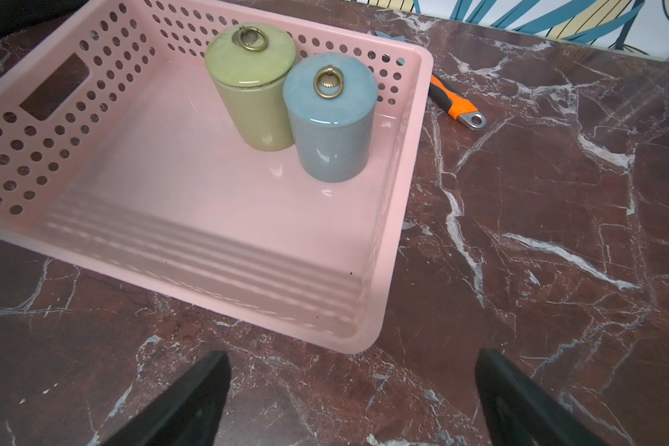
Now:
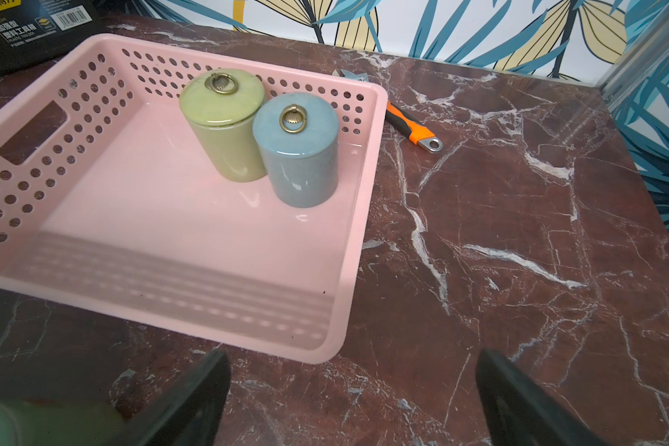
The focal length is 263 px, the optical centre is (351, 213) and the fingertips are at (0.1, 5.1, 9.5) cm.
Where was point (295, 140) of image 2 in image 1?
[329, 106]
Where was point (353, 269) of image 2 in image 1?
[391, 256]
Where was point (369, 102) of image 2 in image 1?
[411, 67]
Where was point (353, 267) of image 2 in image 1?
[391, 253]
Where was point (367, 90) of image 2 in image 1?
[410, 53]
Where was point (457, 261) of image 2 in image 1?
[495, 250]
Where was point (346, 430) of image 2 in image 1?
[370, 416]
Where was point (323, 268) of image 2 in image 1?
[350, 248]
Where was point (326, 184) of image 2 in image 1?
[357, 158]
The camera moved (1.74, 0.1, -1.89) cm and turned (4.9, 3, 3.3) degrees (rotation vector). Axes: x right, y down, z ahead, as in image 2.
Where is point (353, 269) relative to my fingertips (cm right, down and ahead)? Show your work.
Same point in image 1: (391, 256)
Lens distortion: small
Corrected for the turn = (391, 256) rotated by (-4.9, -3, -3.3) degrees = (381, 277)
Parallax in x = 381 - 353 = 28 px
Pixels from centre = 381 - 351 = 30 px
Depth = (focal length × move right - pixels from centre × move ahead) / parallax = (263 × 1.74 - 30 × (-1.89)) / 28 = (457.62 - (-56.7)) / 28 = 514.32 / 28 = 18.4 cm
Right of the camera ≈ 0.2 cm
Down from the camera ≈ 3.7 cm
From the fingertips = (right, down, depth) - fingertips = (0.2, 3.7, 18.4) - (0.1, 5.1, 9.5) = (0.1, -1.4, 8.9) cm
Between the fingers? no
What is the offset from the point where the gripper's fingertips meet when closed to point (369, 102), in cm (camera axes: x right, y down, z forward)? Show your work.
Same point in image 1: (411, 67)
Lens distortion: small
Corrected for the turn = (411, 67) rotated by (-4.9, -3, -3.3) degrees = (387, 94)
Parallax in x = 387 - 369 = 18 px
Pixels from centre = 387 - 351 = 36 px
Depth = (focal length × move right - pixels from centre × move ahead) / parallax = (263 × 1.74 - 36 × (-1.89)) / 18 = (457.62 - (-68.04)) / 18 = 525.66 / 18 = 29.2 cm
Right of the camera ≈ 2.0 cm
Down from the camera ≈ -11.5 cm
From the fingertips = (right, down, depth) - fingertips = (2.0, -11.5, 29.2) - (0.1, 5.1, 9.5) = (1.9, -16.6, 19.7) cm
Between the fingers? no
